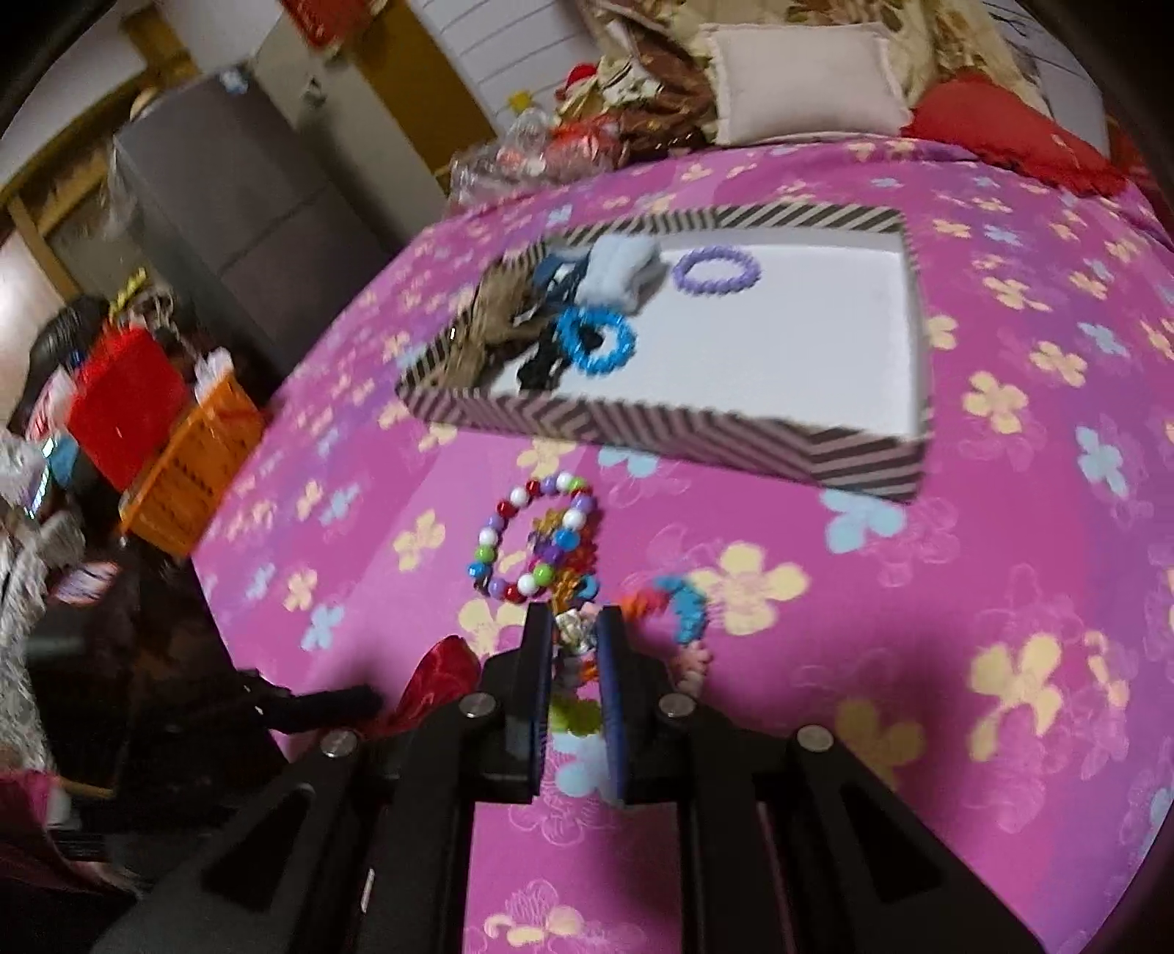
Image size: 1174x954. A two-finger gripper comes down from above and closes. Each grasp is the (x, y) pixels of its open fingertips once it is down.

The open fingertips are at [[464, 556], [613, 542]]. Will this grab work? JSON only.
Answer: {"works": true}

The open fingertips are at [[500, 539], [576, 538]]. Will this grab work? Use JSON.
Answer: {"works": false, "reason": "too_narrow"}

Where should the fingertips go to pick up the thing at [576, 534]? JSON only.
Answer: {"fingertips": [[527, 477], [561, 625]]}

